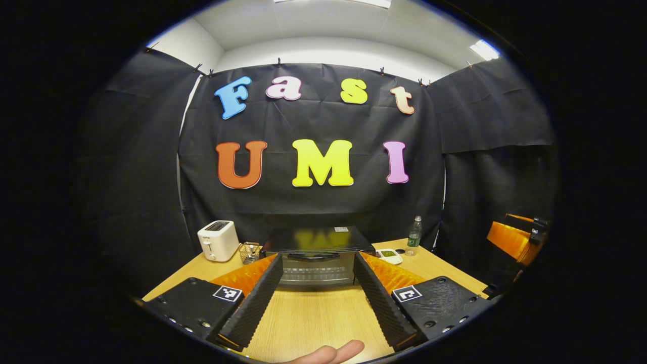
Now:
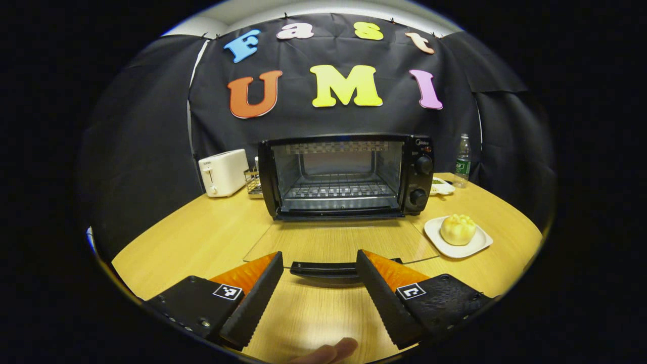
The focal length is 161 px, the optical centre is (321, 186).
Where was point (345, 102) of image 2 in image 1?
[321, 182]
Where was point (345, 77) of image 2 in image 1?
[324, 154]
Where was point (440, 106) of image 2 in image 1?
[405, 179]
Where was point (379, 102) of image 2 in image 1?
[350, 181]
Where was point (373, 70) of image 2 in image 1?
[349, 145]
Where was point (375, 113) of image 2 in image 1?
[346, 192]
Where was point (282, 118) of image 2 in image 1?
[265, 192]
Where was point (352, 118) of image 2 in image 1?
[325, 197]
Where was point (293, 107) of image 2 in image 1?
[275, 183]
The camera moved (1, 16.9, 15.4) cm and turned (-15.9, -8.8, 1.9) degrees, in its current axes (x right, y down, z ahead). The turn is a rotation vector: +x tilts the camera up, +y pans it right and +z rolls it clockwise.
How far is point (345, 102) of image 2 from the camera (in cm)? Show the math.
Match in image 1: (321, 182)
Lens distortion: too large to triangulate
Estimated depth ≈ 60.9 cm
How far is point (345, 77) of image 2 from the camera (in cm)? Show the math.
Match in image 1: (324, 154)
Lens distortion: too large to triangulate
Estimated depth ≈ 57.6 cm
